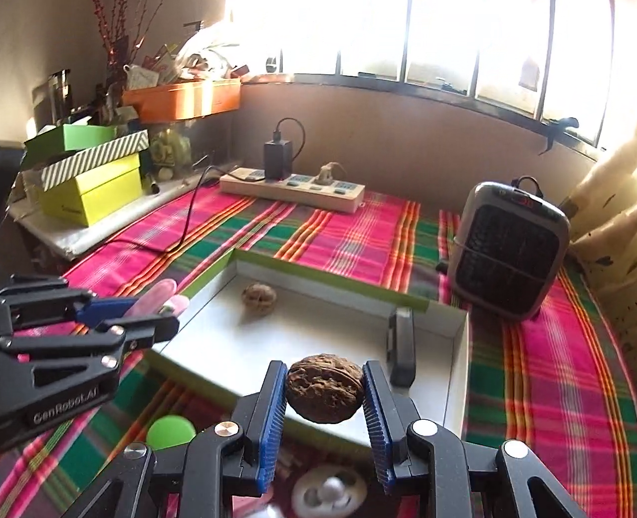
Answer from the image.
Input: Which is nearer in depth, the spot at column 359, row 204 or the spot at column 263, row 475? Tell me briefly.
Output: The spot at column 263, row 475 is closer.
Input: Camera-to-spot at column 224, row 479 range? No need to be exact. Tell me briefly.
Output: Around 59 mm.
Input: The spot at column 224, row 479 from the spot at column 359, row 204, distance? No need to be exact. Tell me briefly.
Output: That's roughly 476 mm.
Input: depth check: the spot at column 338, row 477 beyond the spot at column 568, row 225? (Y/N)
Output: N
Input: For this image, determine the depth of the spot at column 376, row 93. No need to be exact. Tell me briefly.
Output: It's 547 mm away.
